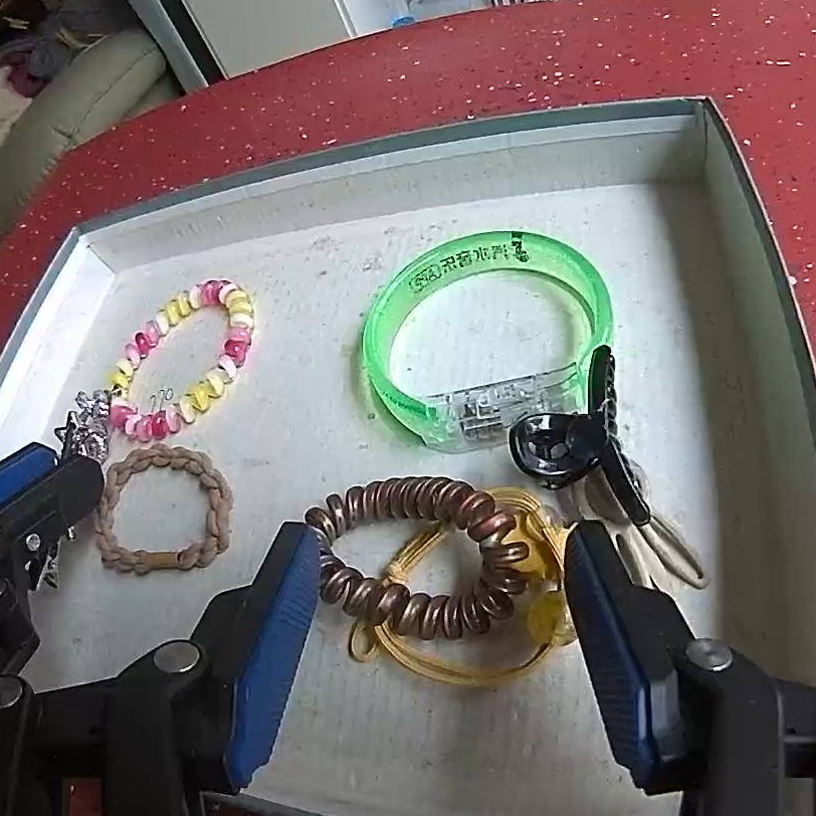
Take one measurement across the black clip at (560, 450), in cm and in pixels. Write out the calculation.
Real span ≈ 2.4 cm
Opposite edges: (514, 462), (617, 437)
Span in pixels = √((617 - 514)² + (462 - 437)²) = 106 px
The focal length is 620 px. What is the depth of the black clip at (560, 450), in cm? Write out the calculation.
Distance from the camera = focal length × real span / span in pixels = 620 × 2.4 / 106 = 14.0 cm
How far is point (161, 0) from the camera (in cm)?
84.6
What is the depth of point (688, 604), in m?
0.132
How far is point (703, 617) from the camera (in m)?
0.129
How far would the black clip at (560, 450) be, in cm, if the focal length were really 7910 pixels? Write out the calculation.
Distance from the camera = focal length × real span / span in pixels = 7910 × 2.4 / 106 = 179.1 cm
